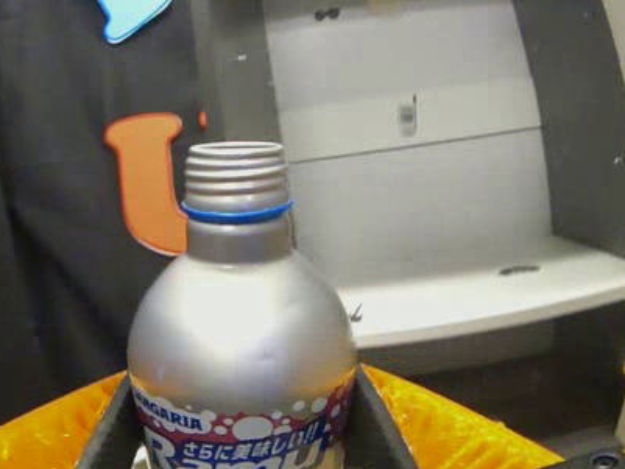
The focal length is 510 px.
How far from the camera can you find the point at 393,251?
2.075ft

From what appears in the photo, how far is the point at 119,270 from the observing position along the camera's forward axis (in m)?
0.879

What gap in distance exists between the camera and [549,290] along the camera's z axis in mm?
399

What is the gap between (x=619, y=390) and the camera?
0.408 meters

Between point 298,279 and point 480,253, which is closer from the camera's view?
point 298,279

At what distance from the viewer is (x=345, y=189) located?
2.051 ft

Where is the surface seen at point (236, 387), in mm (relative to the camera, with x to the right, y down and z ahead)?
(-16, 38, 104)

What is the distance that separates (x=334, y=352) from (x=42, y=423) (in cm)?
7.8

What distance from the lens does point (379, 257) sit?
2.086ft

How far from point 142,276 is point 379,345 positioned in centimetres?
61.6

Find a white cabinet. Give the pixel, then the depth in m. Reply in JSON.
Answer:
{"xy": [420, 103], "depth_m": 0.594}

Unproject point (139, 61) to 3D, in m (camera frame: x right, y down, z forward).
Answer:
(-0.321, -0.360, 0.832)

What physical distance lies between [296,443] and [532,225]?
0.578m

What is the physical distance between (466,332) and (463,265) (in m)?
0.194

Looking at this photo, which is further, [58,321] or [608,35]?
[58,321]

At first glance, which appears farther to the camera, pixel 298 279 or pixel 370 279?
pixel 370 279

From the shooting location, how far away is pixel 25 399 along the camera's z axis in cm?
84.8

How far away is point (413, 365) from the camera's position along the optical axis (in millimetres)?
645
